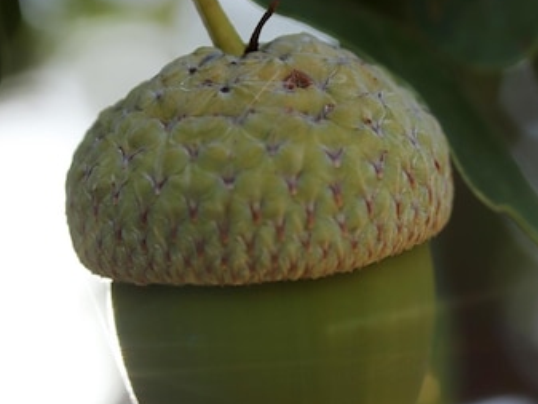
The vector from the textured acorn cap at x=259, y=171 to the green leaf at x=382, y=39 has a length of 2 cm.
The estimated depth of the textured acorn cap at x=259, y=171 from the camera is 10 cm.
Looking through the camera, the green leaf at x=382, y=39 is about 12 cm away.
The camera is separated from the spot at x=217, y=200 by 11 cm.
Relative to the camera, the spot at x=248, y=324 sits at a depth of 11 cm.
The camera depth at the acorn at x=269, y=261 is 11 cm.
